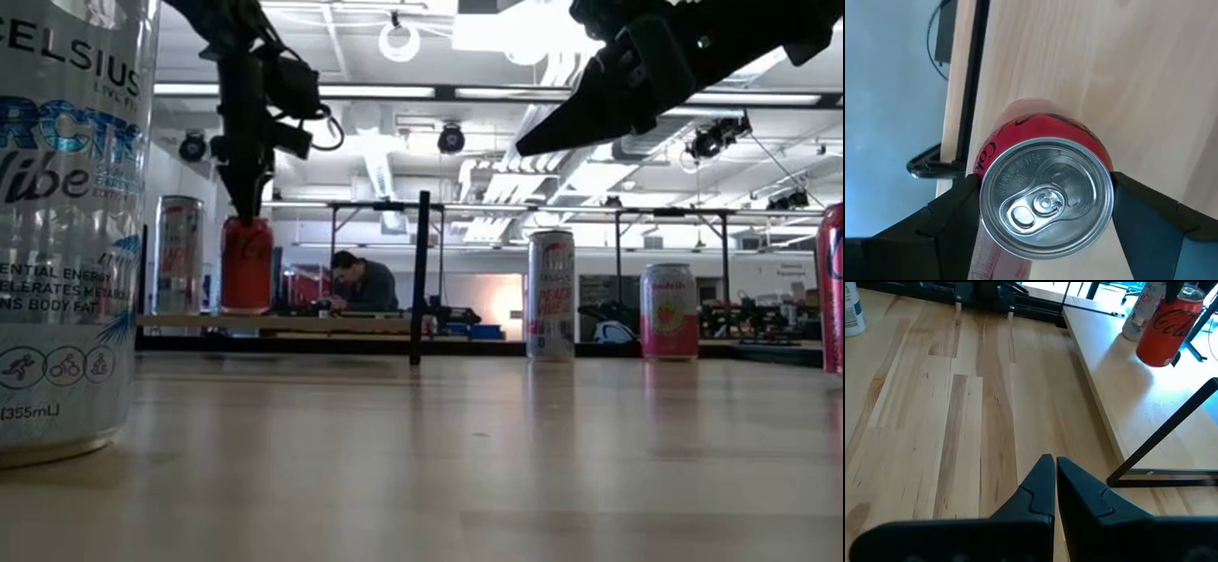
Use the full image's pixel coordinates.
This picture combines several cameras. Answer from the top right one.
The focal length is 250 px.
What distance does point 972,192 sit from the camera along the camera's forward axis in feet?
0.288

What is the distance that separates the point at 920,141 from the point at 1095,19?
1175mm

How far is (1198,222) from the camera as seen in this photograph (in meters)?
0.065

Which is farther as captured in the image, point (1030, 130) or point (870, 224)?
point (870, 224)

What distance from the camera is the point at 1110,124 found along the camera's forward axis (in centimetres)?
21.3

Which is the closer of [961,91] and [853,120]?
[961,91]

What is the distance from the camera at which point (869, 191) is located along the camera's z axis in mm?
1330

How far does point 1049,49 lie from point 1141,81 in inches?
3.06

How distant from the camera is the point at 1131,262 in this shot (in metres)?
0.087

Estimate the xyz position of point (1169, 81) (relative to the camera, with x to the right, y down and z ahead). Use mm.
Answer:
(108, -45, 199)

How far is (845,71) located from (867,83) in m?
0.126

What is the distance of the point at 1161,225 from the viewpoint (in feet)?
0.231

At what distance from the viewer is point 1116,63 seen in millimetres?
201

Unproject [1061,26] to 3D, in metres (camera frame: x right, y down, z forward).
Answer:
(0.023, -0.090, 0.200)

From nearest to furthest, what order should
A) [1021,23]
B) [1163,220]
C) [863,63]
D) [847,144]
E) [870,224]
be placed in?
1. [1163,220]
2. [1021,23]
3. [863,63]
4. [847,144]
5. [870,224]

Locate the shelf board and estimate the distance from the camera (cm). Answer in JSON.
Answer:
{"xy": [1144, 86], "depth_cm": 20.3}

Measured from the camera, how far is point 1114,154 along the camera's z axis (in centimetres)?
21.9

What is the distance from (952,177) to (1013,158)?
0.615ft
